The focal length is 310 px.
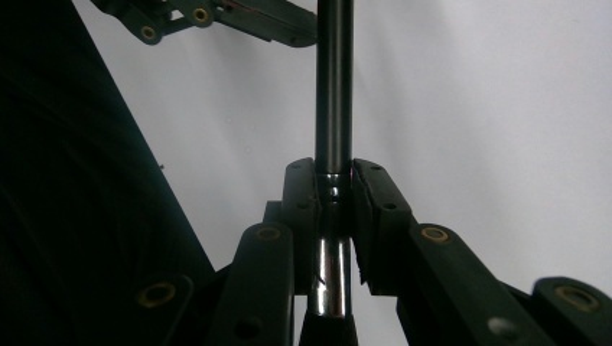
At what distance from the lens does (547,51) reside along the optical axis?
189 mm

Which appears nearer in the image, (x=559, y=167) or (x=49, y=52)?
(x=559, y=167)

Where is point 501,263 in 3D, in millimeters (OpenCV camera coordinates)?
(132, 60, 208)

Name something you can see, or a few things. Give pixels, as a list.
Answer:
- black pen (332,87)

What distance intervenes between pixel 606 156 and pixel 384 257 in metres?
0.213

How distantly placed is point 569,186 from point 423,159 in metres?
0.097

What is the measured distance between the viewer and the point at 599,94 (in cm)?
19.2

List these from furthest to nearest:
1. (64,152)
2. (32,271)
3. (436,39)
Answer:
1. (64,152)
2. (32,271)
3. (436,39)

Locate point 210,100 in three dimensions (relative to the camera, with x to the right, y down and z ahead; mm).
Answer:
(-59, -46, 196)

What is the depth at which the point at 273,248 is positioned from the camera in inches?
2.65

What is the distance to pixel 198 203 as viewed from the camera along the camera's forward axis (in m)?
0.207

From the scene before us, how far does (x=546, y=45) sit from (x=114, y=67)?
265 mm

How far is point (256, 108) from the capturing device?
0.644 feet

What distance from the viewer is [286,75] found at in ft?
0.633

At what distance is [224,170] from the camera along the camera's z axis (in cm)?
20.3

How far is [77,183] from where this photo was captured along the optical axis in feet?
0.805

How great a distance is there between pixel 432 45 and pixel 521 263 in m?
0.155

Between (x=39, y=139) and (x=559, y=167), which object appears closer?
(x=559, y=167)
